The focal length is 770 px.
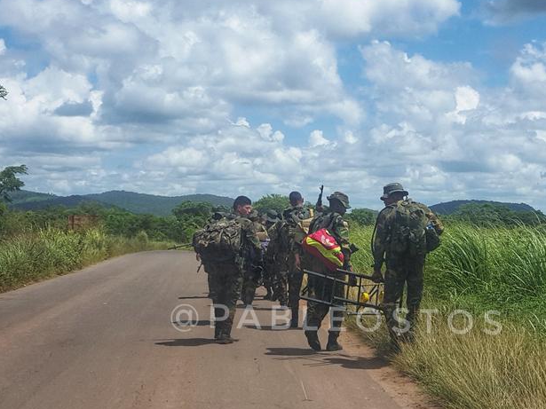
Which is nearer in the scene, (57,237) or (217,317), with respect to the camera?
(217,317)

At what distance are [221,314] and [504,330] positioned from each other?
396 centimetres

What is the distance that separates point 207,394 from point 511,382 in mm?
2849

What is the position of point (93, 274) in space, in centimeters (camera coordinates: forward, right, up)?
(2417, -546, -215)

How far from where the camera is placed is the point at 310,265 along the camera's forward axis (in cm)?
1095

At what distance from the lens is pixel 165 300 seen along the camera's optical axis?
16.5 m

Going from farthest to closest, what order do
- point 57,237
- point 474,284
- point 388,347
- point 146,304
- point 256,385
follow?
1. point 57,237
2. point 146,304
3. point 474,284
4. point 388,347
5. point 256,385

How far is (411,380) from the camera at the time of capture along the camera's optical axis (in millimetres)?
8257

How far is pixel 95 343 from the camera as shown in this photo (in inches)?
420

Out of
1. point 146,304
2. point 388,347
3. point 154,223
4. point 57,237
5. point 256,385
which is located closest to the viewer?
point 256,385

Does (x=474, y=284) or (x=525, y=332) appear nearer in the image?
(x=525, y=332)

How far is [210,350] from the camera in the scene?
10.1m

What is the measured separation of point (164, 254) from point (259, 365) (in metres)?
33.1

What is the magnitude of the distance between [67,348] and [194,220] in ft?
158

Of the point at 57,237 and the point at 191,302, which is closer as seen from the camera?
the point at 191,302

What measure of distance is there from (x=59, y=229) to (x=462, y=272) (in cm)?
2448

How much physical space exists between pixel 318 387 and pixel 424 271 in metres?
5.87

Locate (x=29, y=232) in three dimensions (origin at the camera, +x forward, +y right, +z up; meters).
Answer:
(28.47, -8.66, -1.02)

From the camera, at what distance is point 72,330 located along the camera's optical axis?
39.1ft

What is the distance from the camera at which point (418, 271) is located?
9419mm

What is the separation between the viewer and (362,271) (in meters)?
16.6

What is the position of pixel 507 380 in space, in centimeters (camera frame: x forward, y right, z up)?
(673, 208, -157)

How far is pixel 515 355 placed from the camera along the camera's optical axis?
722 cm
